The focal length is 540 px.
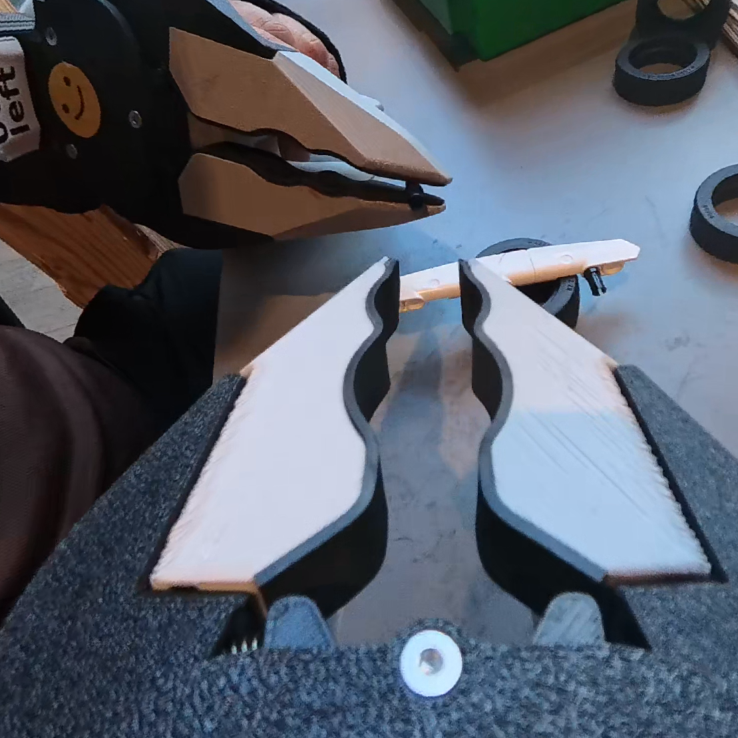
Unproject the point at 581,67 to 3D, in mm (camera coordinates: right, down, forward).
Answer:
(117, -166, 269)

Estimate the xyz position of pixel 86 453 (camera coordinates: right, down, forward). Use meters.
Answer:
(-0.141, 0.041, 0.299)

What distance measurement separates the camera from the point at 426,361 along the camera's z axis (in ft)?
0.697

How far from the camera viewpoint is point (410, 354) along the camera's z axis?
8.49 inches

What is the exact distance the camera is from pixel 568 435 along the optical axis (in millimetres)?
81

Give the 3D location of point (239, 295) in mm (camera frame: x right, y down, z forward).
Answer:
(-60, -37, 264)

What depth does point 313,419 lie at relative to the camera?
0.289 ft

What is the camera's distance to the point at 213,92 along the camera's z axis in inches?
6.91

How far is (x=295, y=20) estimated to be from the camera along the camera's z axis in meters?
0.233

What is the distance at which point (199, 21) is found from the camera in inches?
6.52

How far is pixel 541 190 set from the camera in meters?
0.235

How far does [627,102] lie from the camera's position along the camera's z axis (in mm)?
245
